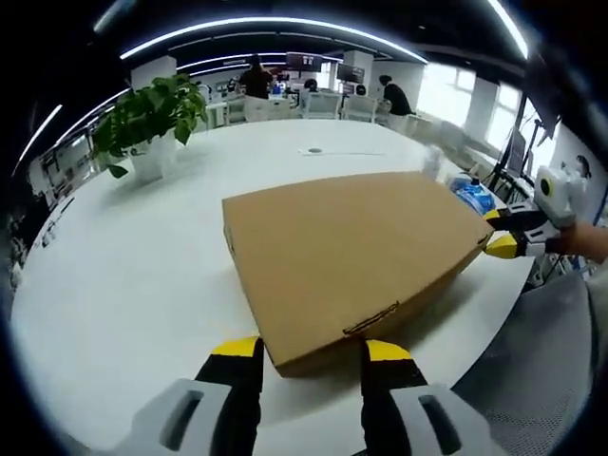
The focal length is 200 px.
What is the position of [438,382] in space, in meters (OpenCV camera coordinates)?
(0.131, 0.141, 0.144)

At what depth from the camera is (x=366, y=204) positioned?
0.174m

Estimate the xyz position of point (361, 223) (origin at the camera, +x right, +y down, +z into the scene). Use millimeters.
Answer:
(38, -19, 154)

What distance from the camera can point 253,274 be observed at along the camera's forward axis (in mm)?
117

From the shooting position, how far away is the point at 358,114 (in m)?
2.634

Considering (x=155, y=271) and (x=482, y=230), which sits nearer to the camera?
(x=482, y=230)

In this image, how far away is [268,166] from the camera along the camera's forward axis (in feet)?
1.457

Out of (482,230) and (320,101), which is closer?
(482,230)

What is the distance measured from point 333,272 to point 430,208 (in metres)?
0.140

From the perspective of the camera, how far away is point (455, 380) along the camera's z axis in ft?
0.464

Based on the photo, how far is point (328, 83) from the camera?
437.5 cm

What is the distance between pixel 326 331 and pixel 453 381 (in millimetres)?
187

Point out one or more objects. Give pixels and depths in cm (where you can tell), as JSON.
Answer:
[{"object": "white round table", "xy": [123, 275]}, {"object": "brown cardboard shoe box", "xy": [351, 256], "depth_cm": 13.0}]

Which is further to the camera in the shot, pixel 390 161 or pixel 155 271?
pixel 390 161

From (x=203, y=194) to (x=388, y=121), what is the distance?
3500 millimetres

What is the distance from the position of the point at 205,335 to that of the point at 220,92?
5804 millimetres

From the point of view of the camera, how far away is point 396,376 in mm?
66

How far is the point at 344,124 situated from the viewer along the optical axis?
0.905 metres
